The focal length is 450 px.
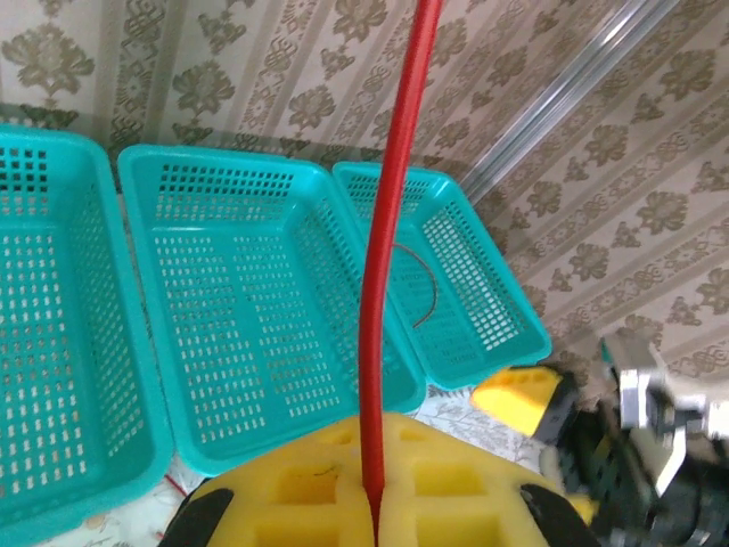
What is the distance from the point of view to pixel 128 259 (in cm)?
39.2

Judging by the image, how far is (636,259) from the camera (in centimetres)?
69.7

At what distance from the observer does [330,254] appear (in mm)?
588

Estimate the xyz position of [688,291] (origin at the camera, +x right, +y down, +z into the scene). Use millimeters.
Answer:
(470, 25, 645)

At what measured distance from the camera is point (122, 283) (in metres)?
0.38

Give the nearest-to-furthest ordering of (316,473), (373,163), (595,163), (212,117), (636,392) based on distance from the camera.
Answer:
(316,473), (636,392), (212,117), (373,163), (595,163)

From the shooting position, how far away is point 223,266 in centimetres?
56.5

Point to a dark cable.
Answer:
[434,290]

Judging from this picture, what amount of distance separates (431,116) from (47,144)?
50.7 cm

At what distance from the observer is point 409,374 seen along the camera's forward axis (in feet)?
1.61

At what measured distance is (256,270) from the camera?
1.924ft

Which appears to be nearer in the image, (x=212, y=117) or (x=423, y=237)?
(x=212, y=117)

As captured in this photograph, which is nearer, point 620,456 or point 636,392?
point 636,392

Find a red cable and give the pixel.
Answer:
(387, 228)

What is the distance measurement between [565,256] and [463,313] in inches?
8.70

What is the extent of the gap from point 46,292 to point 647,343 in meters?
0.52

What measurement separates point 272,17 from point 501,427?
609 mm

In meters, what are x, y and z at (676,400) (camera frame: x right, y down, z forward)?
(0.165, 0.068, 0.235)

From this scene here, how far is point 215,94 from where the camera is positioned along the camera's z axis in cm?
50.6
